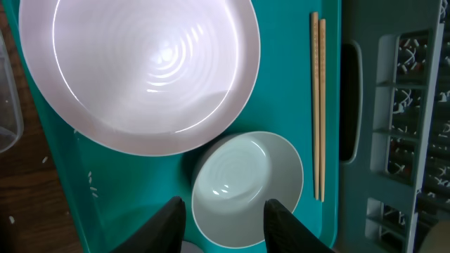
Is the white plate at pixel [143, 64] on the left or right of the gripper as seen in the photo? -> Left
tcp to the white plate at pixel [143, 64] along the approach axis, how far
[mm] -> Approximately 132 mm
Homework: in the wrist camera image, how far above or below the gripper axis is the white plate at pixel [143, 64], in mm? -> Up 34 mm
